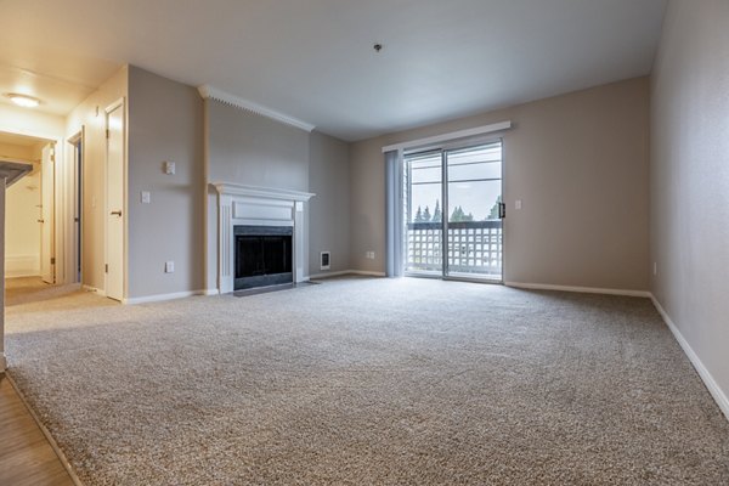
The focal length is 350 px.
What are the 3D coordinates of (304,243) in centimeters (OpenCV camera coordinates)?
(-93, 1, 546)

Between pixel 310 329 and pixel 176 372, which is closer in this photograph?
pixel 176 372

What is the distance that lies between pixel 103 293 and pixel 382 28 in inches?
159

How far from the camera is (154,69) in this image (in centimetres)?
368

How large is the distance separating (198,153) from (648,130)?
5020 millimetres

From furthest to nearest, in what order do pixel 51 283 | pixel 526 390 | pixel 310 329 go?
pixel 51 283
pixel 310 329
pixel 526 390

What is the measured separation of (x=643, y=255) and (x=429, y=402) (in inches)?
147

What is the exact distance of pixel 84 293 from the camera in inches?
163

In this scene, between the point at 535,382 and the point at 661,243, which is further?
the point at 661,243

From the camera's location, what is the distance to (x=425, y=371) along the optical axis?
1.71m

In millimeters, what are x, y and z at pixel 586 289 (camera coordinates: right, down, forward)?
(2612, 551, 4145)

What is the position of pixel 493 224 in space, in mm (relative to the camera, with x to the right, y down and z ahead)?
(1838, -267, 4996)

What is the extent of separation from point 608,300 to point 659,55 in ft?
7.60

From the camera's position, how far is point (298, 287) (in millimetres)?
4684

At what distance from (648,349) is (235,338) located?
252 centimetres

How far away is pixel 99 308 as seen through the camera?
3312 millimetres

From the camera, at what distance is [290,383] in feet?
5.17

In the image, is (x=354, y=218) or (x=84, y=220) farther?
(x=354, y=218)

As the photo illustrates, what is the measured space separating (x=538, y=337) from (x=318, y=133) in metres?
4.78

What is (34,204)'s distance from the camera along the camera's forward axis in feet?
20.4

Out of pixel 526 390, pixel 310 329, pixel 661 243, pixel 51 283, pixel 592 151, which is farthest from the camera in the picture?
pixel 51 283

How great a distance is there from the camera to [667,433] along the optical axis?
46.0 inches

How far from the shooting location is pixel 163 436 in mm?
1149
